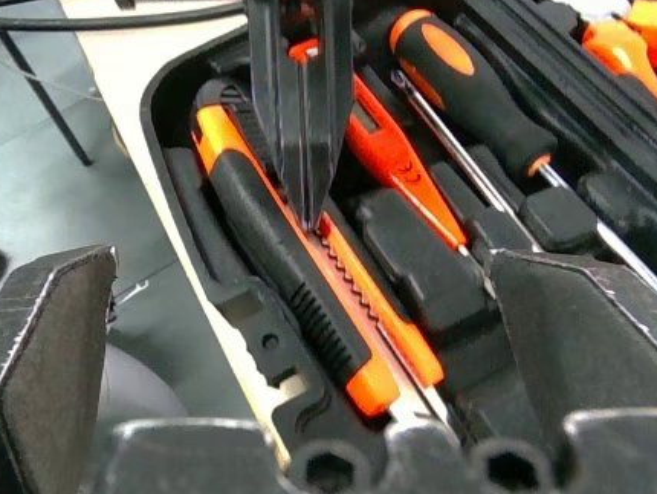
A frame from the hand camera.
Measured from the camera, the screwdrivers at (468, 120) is 0.228 m away.
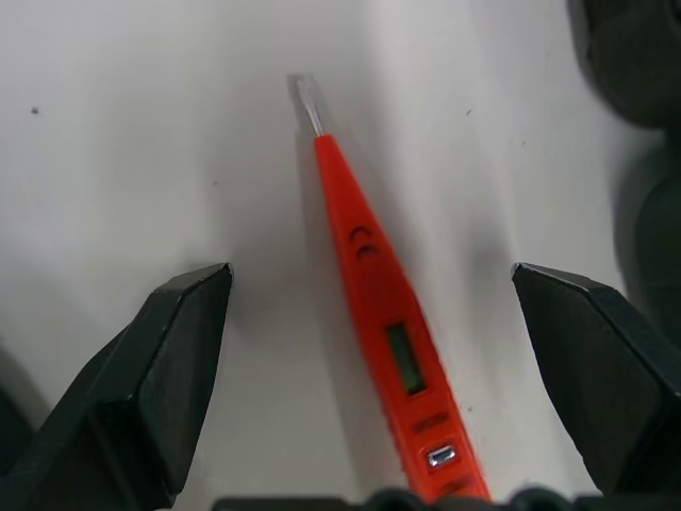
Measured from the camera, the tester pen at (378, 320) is 0.096 m away.
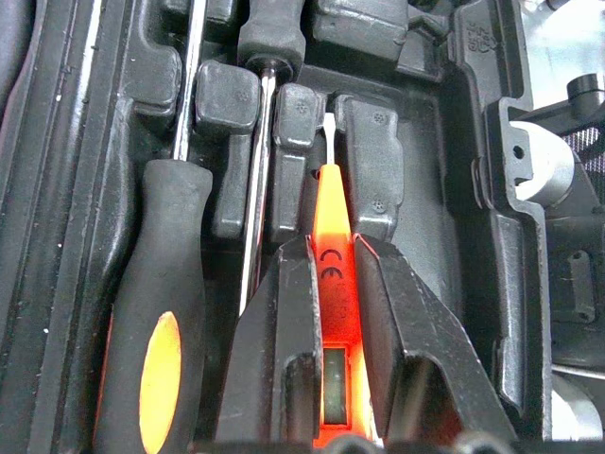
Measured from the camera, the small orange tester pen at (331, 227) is 0.104 m away.
